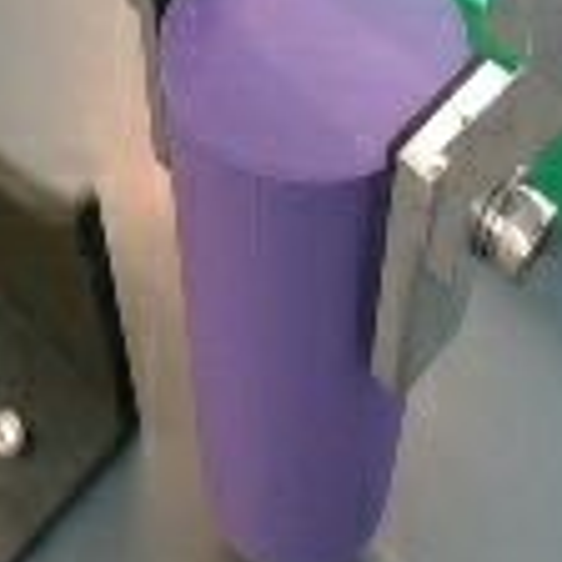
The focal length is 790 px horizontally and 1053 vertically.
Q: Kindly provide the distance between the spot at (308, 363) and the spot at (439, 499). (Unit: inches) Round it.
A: 4 in
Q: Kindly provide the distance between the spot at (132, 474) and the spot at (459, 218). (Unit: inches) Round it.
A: 6 in
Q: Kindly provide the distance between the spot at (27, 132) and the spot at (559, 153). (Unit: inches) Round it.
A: 8 in
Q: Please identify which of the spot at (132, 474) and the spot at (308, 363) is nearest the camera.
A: the spot at (308, 363)
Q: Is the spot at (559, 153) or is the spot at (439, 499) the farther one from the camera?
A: the spot at (559, 153)
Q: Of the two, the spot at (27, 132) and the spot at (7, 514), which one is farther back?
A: the spot at (27, 132)
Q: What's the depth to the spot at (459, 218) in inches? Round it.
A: 4 in
